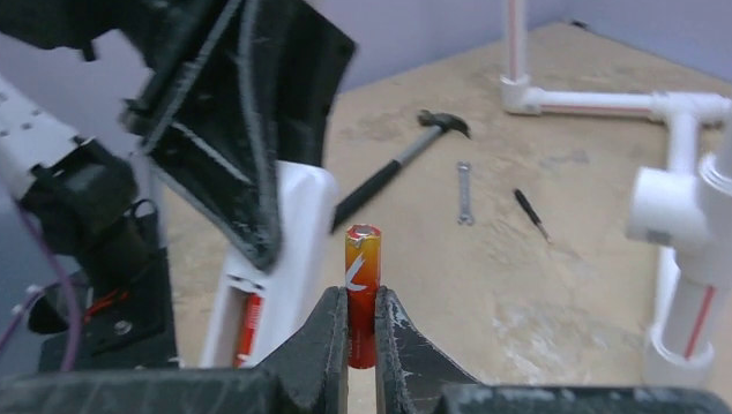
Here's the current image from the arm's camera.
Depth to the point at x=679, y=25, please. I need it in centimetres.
68.1 cm
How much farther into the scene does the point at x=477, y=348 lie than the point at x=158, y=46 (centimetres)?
13.1 cm
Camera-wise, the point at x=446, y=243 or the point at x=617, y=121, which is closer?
the point at x=446, y=243
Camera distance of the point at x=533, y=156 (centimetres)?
56.9 cm
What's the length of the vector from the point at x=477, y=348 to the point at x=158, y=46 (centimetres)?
29.9 cm
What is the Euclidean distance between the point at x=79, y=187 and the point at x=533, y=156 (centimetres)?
46.1 cm
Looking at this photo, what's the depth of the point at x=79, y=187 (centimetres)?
43.0 cm
